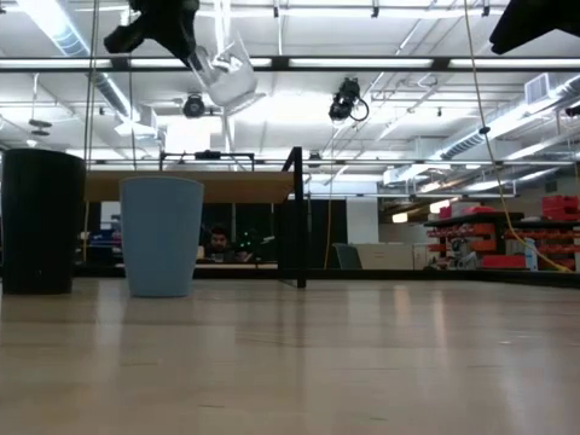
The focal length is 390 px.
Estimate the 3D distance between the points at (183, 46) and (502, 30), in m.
0.340
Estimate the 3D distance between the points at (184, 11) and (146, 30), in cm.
5.2
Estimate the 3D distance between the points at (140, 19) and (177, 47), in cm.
5.6
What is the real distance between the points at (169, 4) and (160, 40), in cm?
4.4
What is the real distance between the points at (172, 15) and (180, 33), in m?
0.022
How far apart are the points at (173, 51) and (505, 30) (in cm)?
35.7
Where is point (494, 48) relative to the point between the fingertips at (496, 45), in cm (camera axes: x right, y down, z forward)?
0.3, 0.1, 0.6
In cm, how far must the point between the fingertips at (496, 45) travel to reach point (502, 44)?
0.9
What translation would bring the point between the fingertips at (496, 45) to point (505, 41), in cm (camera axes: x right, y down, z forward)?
1.0, -0.4, 0.2
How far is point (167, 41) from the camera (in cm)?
49.6
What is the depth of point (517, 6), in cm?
34.3
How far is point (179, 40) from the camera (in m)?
0.492
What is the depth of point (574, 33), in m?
0.402
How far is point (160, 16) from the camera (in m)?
0.506
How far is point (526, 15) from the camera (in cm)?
33.9
